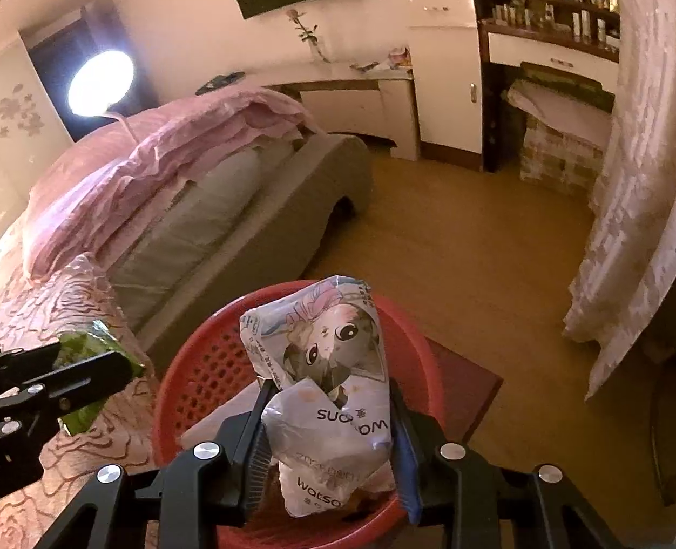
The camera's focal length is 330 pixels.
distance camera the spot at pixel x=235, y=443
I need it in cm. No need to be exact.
About 8 cm
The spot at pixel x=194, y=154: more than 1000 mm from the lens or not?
No
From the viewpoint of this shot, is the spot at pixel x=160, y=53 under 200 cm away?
No
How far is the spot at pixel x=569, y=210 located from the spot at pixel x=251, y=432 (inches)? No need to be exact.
About 52 in
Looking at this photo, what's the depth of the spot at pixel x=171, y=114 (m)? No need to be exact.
About 0.96 m
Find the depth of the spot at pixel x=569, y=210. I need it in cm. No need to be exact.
About 101 cm
